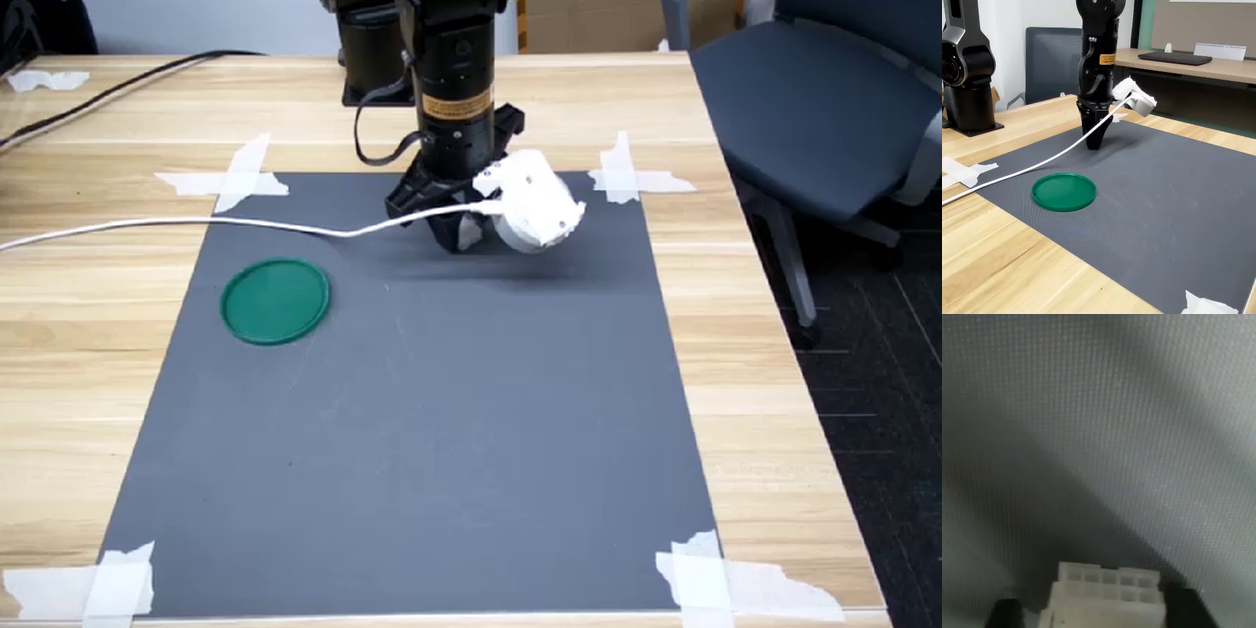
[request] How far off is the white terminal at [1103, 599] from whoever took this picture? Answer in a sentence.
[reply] The camera is 9.0 centimetres from the white terminal at [1103, 599].
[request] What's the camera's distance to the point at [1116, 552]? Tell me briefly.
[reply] Somewhere near 9.9 centimetres.
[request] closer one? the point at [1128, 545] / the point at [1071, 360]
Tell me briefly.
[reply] Closer: the point at [1071, 360]
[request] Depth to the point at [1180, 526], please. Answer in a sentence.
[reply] I'd say 9.5 centimetres.
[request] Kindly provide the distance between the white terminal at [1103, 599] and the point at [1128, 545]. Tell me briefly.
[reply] Roughly 1.5 centimetres.
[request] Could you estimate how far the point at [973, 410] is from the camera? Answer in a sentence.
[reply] The camera is 7.7 centimetres from the point at [973, 410].
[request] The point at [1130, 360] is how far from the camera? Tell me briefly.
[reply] Somewhere near 7.3 centimetres.
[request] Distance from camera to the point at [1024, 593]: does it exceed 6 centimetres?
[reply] yes
